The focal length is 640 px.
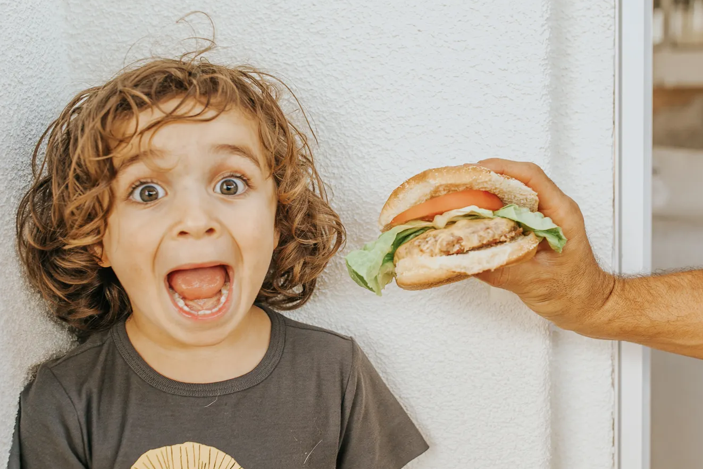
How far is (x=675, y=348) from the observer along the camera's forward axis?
96 centimetres

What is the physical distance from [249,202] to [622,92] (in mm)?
598

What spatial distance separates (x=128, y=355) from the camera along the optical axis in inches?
33.5

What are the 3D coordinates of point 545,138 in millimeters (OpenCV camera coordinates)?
(289, -142, 939)

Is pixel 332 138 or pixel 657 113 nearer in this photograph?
pixel 332 138

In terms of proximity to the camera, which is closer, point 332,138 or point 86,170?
point 86,170

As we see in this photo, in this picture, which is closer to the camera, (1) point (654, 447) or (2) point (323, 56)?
(2) point (323, 56)

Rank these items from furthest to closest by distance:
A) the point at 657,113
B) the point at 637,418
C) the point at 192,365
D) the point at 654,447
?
the point at 654,447 → the point at 657,113 → the point at 637,418 → the point at 192,365

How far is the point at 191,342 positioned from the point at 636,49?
77 cm

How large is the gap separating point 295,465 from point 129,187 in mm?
420

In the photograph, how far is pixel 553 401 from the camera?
1.04 m

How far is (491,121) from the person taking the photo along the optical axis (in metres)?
0.94

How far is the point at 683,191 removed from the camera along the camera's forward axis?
2.13 m

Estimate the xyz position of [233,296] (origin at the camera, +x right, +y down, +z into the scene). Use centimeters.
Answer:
(-14, 8, 78)

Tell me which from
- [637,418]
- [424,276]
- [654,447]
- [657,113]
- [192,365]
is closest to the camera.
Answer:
[424,276]

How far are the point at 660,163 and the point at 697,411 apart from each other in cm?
84

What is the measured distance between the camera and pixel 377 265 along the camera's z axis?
2.52ft

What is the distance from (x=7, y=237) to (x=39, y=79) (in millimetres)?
242

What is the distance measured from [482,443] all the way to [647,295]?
346mm

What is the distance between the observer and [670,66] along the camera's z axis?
11.0 feet

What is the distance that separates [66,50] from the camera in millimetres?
977

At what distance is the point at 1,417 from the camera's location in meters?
0.77

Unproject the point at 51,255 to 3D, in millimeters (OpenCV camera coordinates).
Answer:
(-391, 28, 840)
